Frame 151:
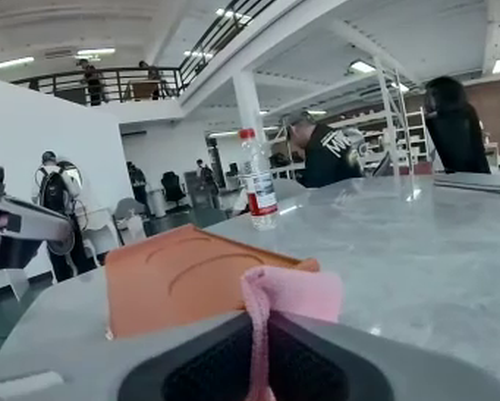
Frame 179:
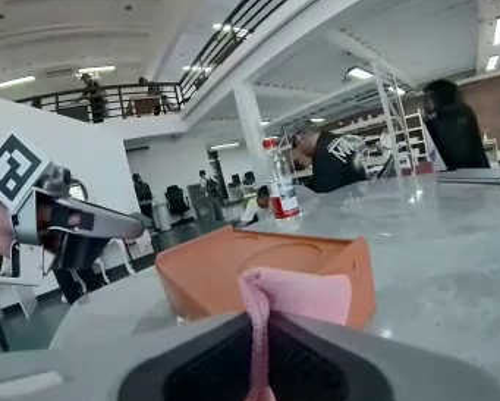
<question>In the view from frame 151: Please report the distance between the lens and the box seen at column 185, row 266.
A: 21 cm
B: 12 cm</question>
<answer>A</answer>
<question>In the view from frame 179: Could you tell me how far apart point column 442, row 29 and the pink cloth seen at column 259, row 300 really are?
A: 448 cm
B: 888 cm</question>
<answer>A</answer>
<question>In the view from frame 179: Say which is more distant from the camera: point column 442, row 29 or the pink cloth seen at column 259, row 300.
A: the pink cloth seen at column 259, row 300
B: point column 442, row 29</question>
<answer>B</answer>
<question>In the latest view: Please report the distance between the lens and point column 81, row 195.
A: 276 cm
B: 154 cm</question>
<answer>A</answer>
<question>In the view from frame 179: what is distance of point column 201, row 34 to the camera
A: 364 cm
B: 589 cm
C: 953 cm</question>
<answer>A</answer>
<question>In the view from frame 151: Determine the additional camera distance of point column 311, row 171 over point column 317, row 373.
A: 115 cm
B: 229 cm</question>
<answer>A</answer>
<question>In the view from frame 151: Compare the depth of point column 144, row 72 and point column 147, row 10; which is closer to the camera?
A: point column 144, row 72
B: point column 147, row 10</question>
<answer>B</answer>
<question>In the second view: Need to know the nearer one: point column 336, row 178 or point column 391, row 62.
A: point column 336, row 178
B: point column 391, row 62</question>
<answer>A</answer>
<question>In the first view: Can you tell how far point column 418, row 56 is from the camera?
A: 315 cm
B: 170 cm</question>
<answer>A</answer>
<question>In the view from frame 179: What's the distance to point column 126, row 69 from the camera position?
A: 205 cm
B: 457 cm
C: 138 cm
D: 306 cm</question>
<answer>B</answer>
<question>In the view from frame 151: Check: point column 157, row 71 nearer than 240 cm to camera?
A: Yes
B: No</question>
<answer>B</answer>
